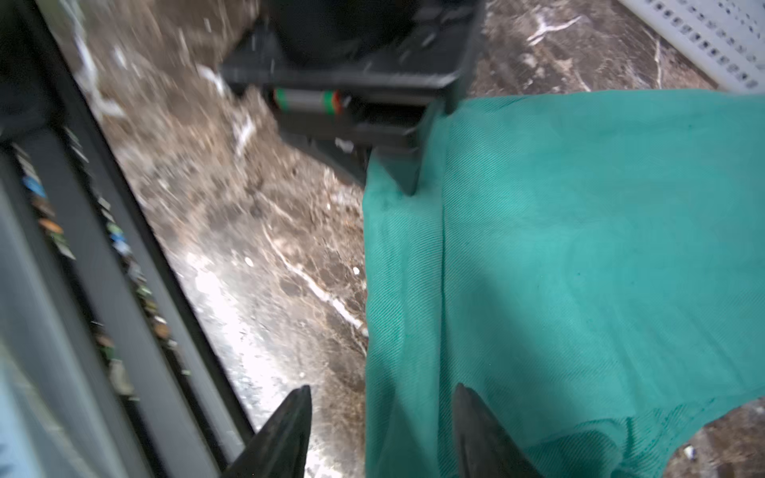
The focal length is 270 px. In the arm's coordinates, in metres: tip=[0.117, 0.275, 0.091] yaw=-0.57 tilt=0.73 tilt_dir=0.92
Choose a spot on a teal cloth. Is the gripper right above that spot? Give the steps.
Teal cloth: at (567, 263)
Spot straight below the gripper: (371, 366)
Error right in the image ≈ 0.133 m
Error up in the image ≈ 0.061 m
Image right, in the arm's axes = (cos(yaw), sin(yaw)) = (cos(-0.57), sin(-0.57)) = (0.842, -0.540)
Image up, in the arm's axes = (-sin(yaw), cos(yaw)) = (0.540, 0.842)
Move = error right · image right + error up · image up = 0.133 · (0.842, -0.540) + 0.061 · (0.540, 0.842) = (0.145, -0.020) m
Target = tip + move = (0.117, 0.275) + (0.145, -0.020) = (0.262, 0.255) m
Length of the move = √(0.145² + (-0.020)²) = 0.146 m
Lined up (within 0.02 m)? 0.146 ≥ 0.02, so no
